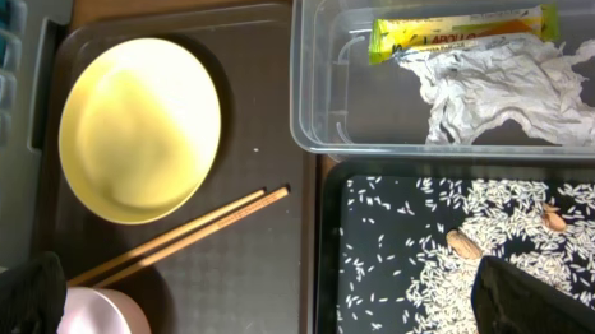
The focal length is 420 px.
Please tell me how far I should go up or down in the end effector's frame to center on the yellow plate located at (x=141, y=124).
down by 9.1 cm

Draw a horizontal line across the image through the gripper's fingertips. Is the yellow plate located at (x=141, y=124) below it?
no

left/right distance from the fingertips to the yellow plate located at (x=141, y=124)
left by 12.7 cm

